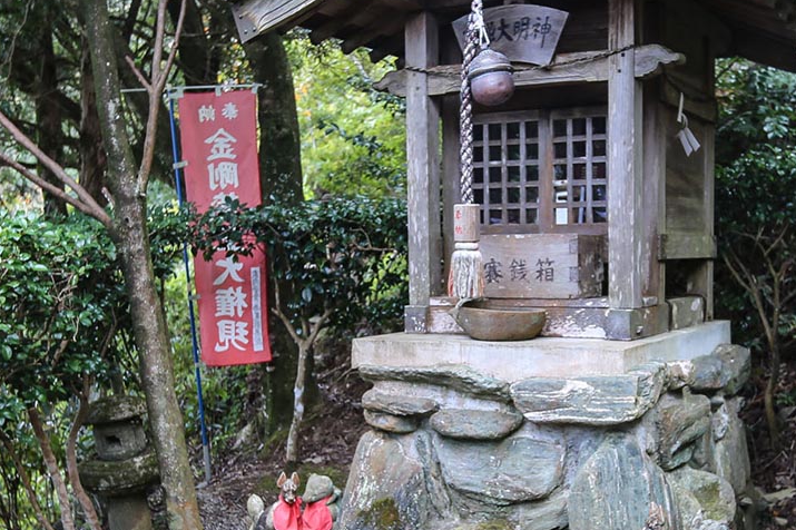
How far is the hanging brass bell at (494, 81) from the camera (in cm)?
489.1
